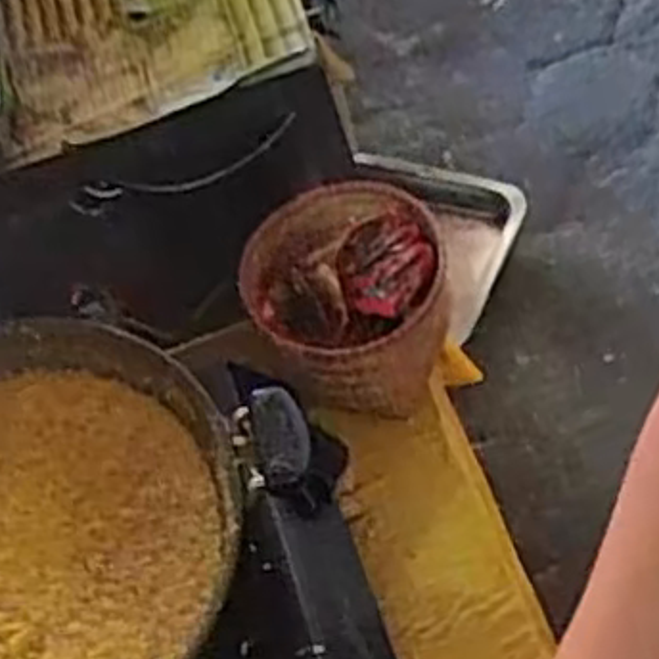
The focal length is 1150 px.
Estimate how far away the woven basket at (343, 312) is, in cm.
110.6
